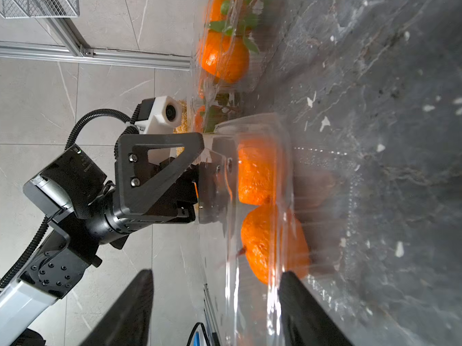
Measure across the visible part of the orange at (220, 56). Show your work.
Real span ≈ 5.3 cm
Edges: (199, 51), (248, 63)
Apparent span = √((248 − 199)² + (63 − 51)²) = 50 px
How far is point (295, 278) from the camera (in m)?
0.087
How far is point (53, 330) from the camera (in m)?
0.673
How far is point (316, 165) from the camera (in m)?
0.166
